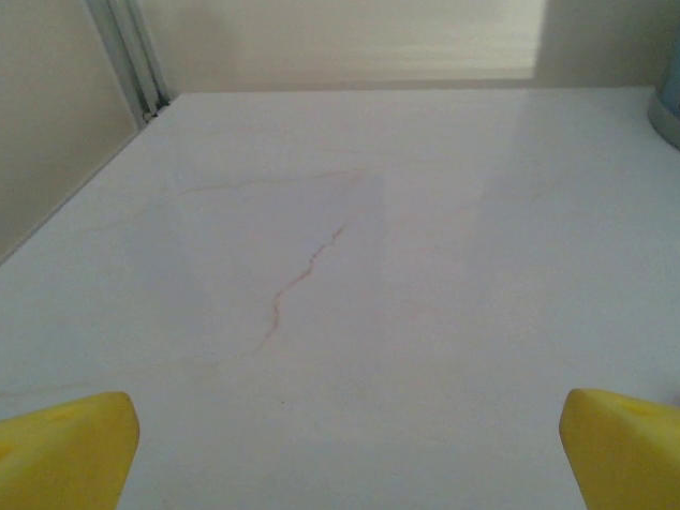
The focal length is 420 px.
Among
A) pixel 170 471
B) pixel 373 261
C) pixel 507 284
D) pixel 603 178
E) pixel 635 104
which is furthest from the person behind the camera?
pixel 635 104

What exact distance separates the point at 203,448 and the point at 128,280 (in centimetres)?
11.9

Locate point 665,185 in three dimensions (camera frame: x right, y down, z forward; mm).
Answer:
(212, -45, 271)

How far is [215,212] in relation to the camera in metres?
0.286

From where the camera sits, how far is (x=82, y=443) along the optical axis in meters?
0.078

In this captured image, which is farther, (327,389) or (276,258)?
(276,258)

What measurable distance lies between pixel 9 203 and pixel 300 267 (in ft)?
0.853

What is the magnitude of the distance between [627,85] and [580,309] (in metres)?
0.332

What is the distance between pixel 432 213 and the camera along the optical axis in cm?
26.7

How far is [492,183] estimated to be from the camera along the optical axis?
28.8cm

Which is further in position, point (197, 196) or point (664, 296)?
point (197, 196)

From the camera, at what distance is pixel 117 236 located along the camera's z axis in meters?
0.274

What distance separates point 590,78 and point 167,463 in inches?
18.86

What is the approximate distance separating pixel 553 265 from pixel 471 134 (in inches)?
6.19

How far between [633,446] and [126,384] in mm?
191

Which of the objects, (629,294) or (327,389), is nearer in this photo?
(327,389)

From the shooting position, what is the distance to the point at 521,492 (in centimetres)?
14.5

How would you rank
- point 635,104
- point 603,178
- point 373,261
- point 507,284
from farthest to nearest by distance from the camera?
point 635,104, point 603,178, point 373,261, point 507,284

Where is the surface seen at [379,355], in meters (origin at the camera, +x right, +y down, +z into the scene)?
(0.018, 0.046, 0.192)

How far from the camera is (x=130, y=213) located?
0.960 feet

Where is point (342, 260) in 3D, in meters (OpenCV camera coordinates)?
(0.001, 0.003, 0.241)

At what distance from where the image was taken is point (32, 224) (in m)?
0.350

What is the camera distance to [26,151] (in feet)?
1.133
